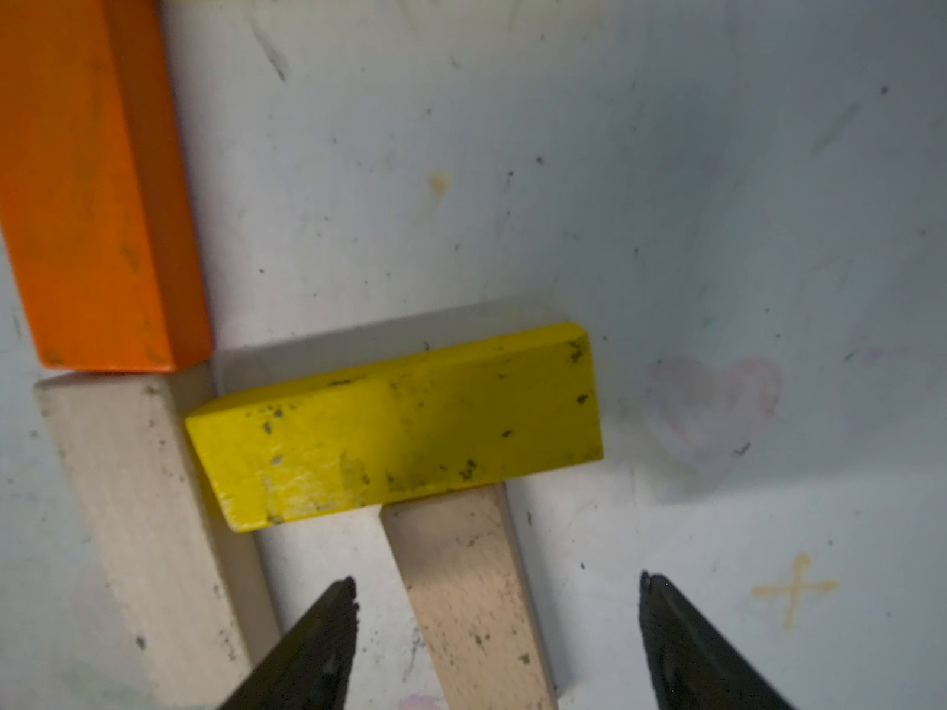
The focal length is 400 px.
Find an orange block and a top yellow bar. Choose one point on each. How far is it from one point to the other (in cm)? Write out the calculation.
Orange block: pixel (58, 65), depth ≈ 6.9 cm
Top yellow bar: pixel (473, 415), depth ≈ 9.1 cm
Offset in the image plane ≈ 9.3 cm
Depth offset = 9.1 - 6.9 = 2.2 cm
Distance = √(offset in the image plane² + depth offset²) = √(9.3² + 2.2²) = 9.6 cm
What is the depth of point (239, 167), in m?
0.086
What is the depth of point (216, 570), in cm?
9.8
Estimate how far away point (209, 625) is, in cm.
10.3
